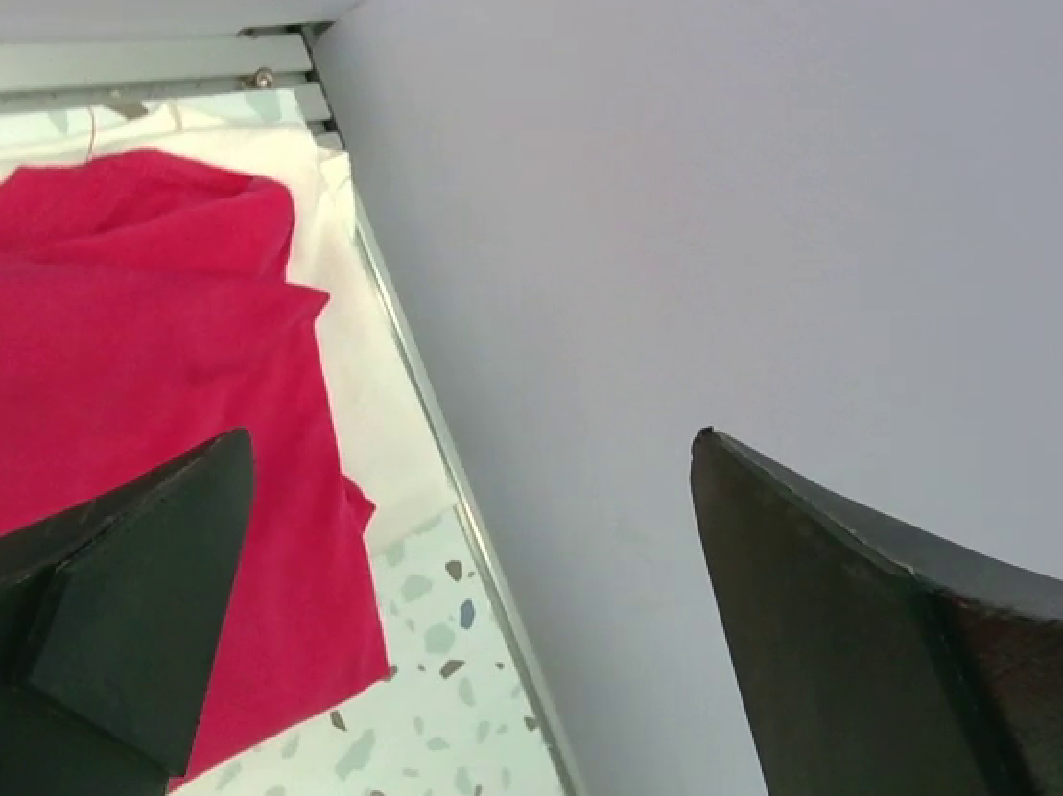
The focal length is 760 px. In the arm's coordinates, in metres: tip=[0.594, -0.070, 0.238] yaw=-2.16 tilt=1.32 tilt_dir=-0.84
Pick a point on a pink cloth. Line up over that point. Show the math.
Pink cloth: pixel (52, 340)
Spot straight below the gripper: (92, 533)
Offset right in the image ≈ -0.040 m
Offset up in the image ≈ 0.056 m
Image right, in the arm's axes = (cos(yaw), sin(yaw)) = (cos(-2.16), sin(-2.16)) = (-0.556, -0.831)
Image up, in the arm's axes = (-sin(yaw), cos(yaw)) = (0.831, -0.556)
Move = offset right × image right + offset up × image up = -0.040 × (-0.556, -0.831) + 0.056 × (0.831, -0.556) = (0.069, 0.002) m
New position = tip + move = (0.594, -0.070) + (0.069, 0.002) = (0.663, -0.068) m
Distance to move = √(0.069² + 0.002²) = 0.069 m
Lined up already (within 0.02 m)? 0.069 ≥ 0.02, so no
